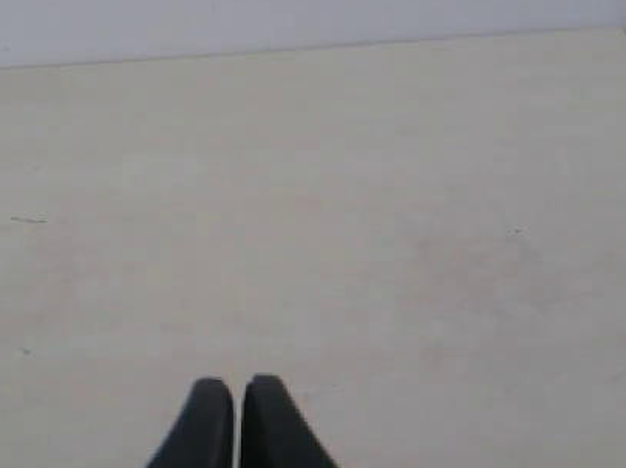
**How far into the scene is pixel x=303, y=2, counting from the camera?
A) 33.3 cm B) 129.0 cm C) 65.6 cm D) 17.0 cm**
C

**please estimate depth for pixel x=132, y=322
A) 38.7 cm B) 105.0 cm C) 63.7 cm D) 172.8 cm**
A

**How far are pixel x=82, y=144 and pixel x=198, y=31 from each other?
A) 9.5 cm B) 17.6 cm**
B

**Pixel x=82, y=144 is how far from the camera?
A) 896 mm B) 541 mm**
B

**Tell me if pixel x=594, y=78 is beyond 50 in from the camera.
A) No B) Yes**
A

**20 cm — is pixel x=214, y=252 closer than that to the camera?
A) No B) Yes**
A

